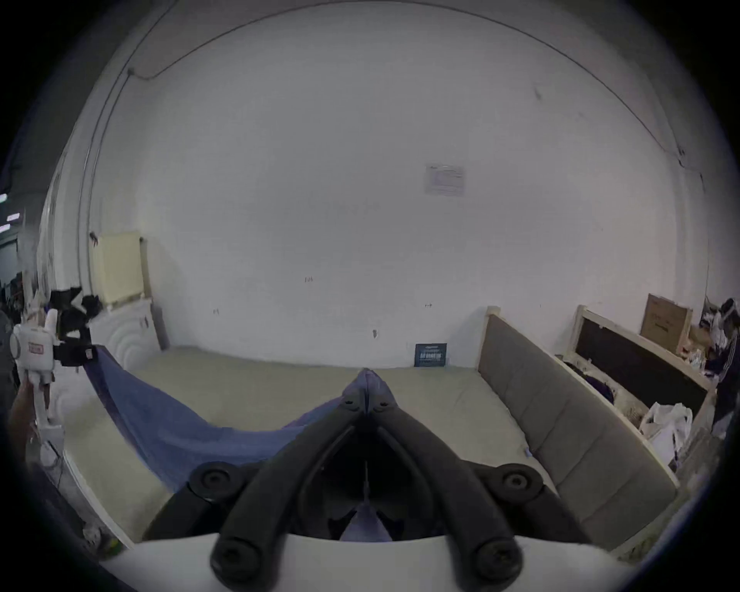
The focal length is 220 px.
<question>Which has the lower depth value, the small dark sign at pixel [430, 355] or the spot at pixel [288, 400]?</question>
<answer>the spot at pixel [288, 400]</answer>
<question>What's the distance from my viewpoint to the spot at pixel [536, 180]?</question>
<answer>96.3 centimetres</answer>
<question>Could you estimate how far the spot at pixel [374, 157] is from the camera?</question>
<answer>95.7 centimetres</answer>
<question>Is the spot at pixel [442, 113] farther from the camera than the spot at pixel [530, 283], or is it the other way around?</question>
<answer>the spot at pixel [530, 283]</answer>
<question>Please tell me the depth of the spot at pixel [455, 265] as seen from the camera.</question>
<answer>106.9 centimetres</answer>
